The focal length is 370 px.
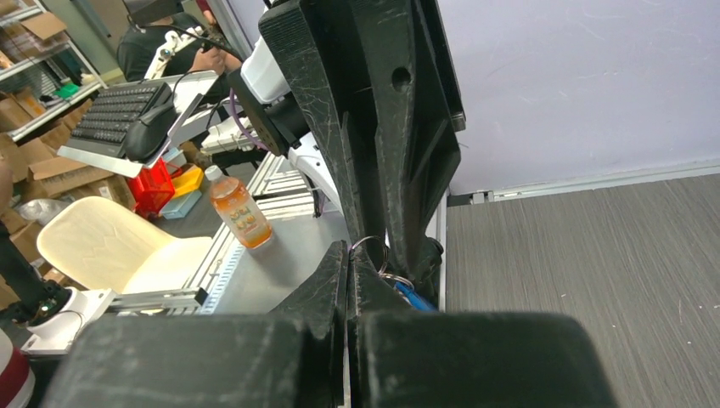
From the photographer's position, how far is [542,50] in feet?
1.950

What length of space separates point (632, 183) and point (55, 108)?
416.7 cm

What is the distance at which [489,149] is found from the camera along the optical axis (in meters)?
0.736

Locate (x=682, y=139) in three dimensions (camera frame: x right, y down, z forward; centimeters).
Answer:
(58.5, -12.3, 65.0)

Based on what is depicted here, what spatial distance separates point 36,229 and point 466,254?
290.7 centimetres

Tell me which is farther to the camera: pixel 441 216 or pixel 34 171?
pixel 34 171

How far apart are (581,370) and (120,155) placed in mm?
639

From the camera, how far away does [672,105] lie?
61.3cm

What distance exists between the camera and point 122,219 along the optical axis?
164.1 centimetres

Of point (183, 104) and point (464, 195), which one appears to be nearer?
point (183, 104)

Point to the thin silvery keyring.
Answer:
(367,245)

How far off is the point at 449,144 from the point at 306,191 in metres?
0.789

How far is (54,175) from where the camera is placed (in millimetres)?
2413

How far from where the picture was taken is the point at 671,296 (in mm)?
476

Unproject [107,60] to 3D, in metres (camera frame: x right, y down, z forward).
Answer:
(-2.588, -1.540, 3.790)

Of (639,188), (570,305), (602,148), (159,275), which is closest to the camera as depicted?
(570,305)

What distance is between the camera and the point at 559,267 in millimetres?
560

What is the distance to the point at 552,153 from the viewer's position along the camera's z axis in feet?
2.349
